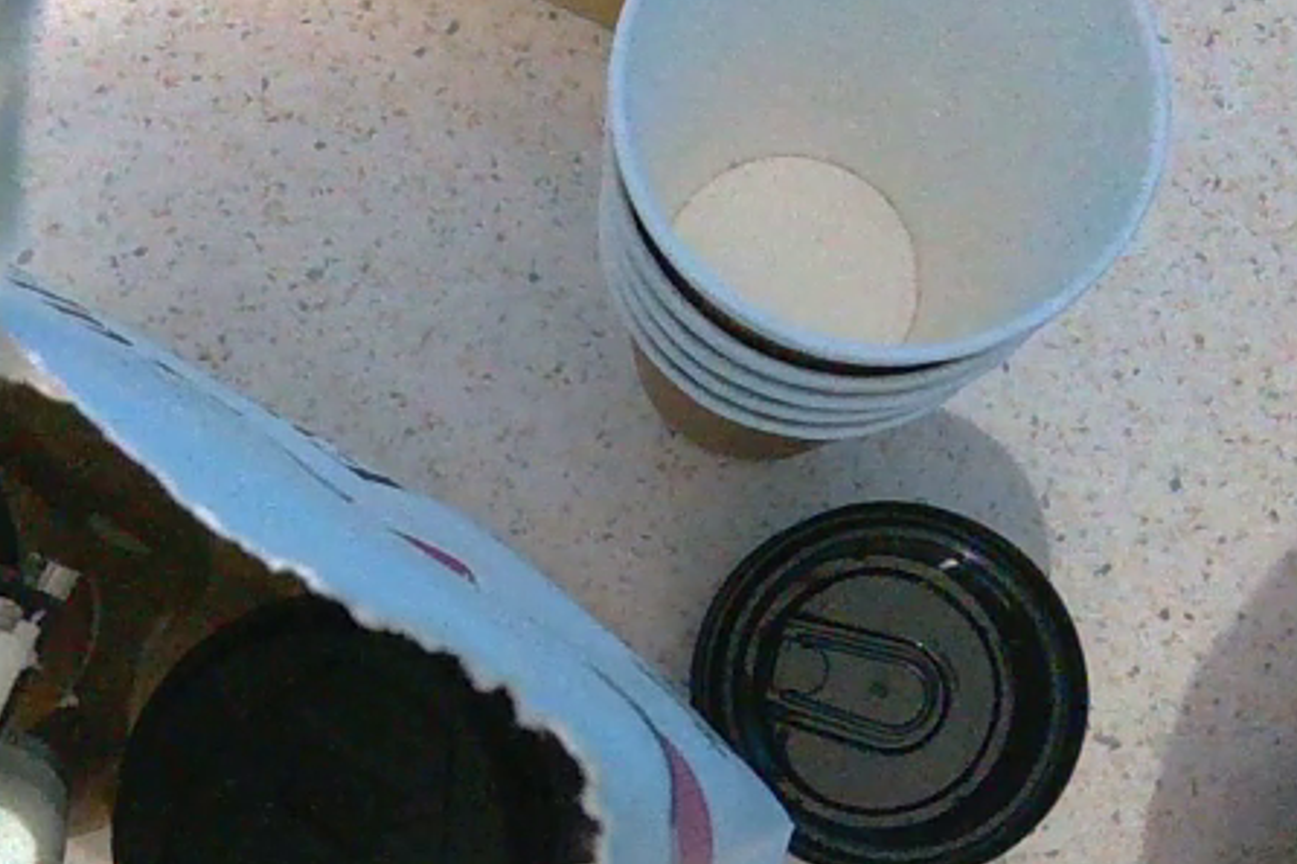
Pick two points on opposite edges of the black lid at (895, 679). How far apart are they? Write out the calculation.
Actual size ≈ 8.9 cm
Opposite edges: (795, 527), (1007, 847)
Size in pixels = √((1007 − 795)² + (847 − 527)²) = 384 px
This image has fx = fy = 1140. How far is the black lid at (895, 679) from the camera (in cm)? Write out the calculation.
Depth = focal length × actual size ÷ size in pixels = 1140 × 8.9 ÷ 384 = 26.4 cm
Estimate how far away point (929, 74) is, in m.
0.220
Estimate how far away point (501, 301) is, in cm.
32.4
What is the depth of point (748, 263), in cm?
26.4
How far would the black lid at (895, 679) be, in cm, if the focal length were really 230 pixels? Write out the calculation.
Depth = focal length × actual size ÷ size in pixels = 230 × 8.9 ÷ 384 = 5.3 cm
